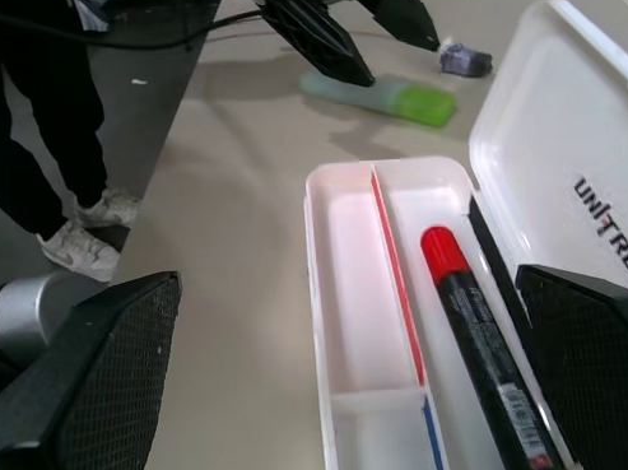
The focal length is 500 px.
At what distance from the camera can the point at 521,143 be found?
20.2cm

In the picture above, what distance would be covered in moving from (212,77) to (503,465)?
283 mm

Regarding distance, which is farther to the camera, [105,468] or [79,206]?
[79,206]

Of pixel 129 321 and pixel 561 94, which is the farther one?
pixel 561 94

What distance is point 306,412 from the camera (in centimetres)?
17.4

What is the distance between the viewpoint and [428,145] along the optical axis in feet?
0.89

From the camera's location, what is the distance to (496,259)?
20.5 centimetres

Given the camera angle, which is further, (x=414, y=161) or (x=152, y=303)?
(x=414, y=161)

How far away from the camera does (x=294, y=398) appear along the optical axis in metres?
0.18

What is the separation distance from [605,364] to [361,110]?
0.24 meters

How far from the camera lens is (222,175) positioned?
26.4cm

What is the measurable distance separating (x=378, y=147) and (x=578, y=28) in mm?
124

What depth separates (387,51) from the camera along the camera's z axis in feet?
1.14

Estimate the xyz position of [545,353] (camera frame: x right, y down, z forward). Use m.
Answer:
(0.042, 0.022, 0.091)

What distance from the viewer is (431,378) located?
0.586ft

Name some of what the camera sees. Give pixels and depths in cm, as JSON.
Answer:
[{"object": "marker", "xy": [491, 375], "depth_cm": 16.4}]

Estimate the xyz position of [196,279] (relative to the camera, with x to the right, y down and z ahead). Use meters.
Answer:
(-0.051, 0.019, 0.216)

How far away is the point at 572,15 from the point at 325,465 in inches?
6.65
